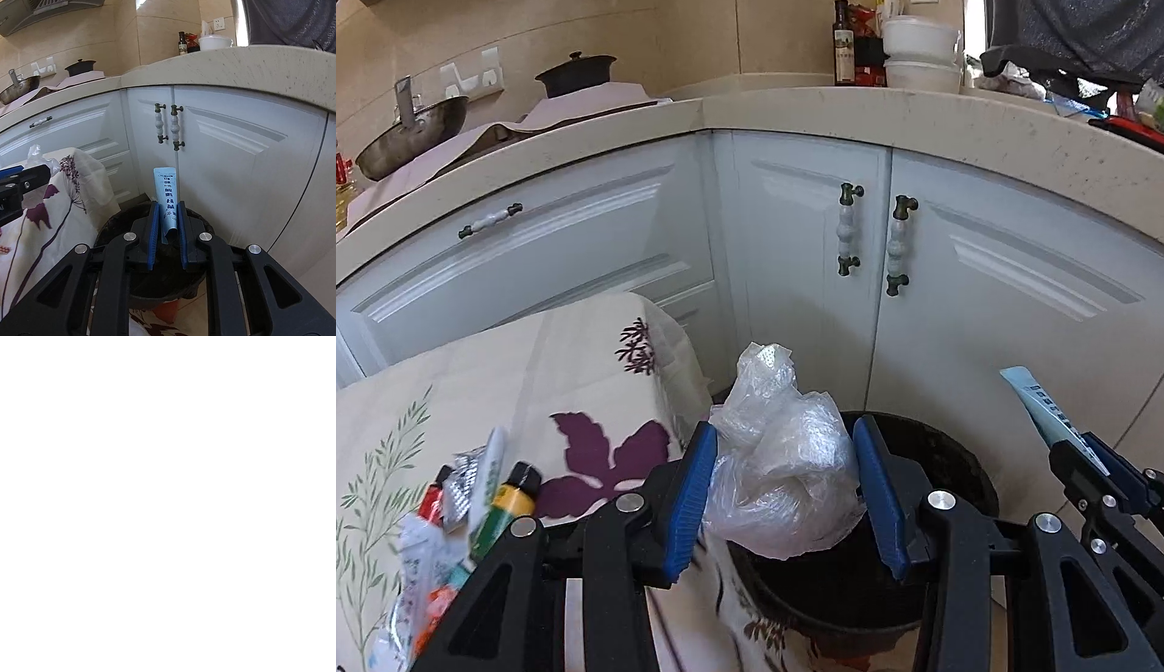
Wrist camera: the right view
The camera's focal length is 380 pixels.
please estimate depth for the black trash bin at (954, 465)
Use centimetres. Approx. 36.4 centimetres.
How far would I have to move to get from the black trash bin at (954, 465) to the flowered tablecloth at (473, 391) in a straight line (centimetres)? Approx. 50.0 centimetres.
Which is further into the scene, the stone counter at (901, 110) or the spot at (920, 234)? The spot at (920, 234).
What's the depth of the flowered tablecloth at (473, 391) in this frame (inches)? Approx. 10.3 inches.
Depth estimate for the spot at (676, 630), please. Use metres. Approx. 0.121 metres.
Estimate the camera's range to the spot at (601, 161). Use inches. Approx. 21.3 inches.
